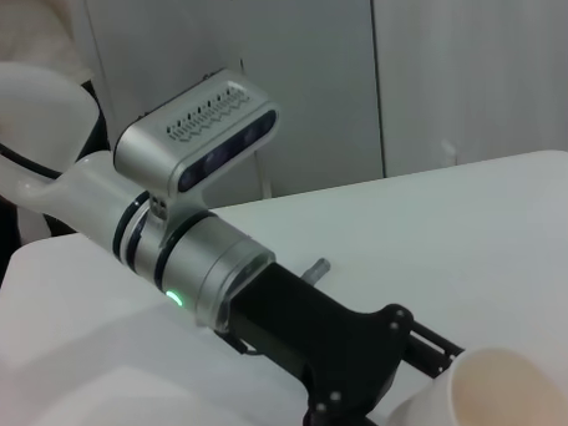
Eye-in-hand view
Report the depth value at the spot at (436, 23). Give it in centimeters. 128.6 centimeters
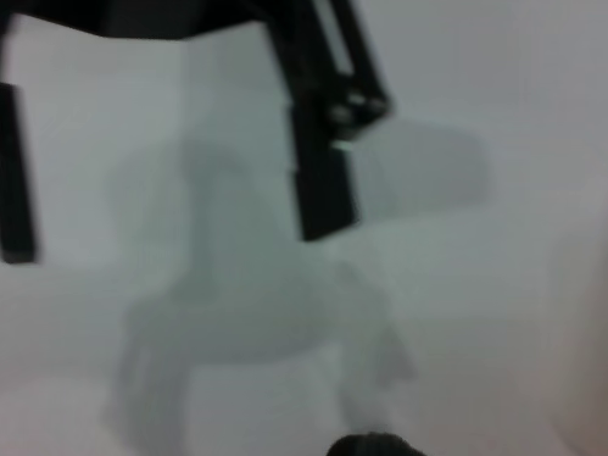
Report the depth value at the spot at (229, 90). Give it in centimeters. 37.5 centimeters
